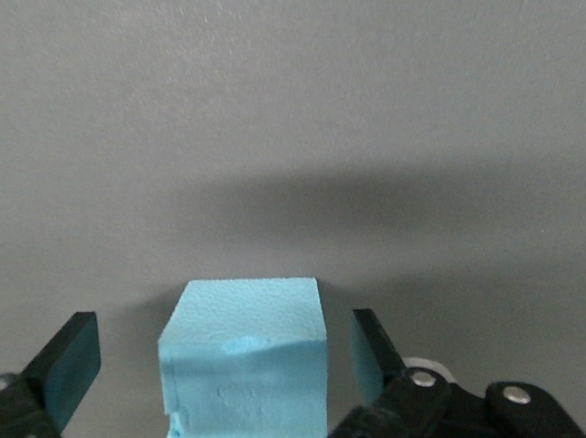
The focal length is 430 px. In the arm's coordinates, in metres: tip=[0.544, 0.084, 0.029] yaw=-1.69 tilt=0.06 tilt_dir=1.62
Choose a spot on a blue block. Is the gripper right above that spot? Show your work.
Blue block: at (245, 350)
Where the gripper would land: (226, 338)
Error right in the picture ≈ 0.010 m
Error up in the picture ≈ 0.010 m (as if seen from straight overhead; perspective puts the point's pixel below the landing spot)
Picture right, in the arm's axes = (cos(yaw), sin(yaw)) = (cos(-1.69), sin(-1.69)) = (-0.119, -0.993)
Picture up, in the arm's axes = (-sin(yaw), cos(yaw)) = (0.993, -0.119)
Move = error right × picture right + error up × picture up = 0.010 × (-0.119, -0.993) + 0.010 × (0.993, -0.119) = (0.009, -0.011) m
New position = tip + move = (0.544, 0.084) + (0.009, -0.011) = (0.553, 0.073) m
Length of the move = √(0.009² + (-0.011)²) = 0.014 m
Lined up (within 0.02 m)? 0.014 < 0.02, so yes
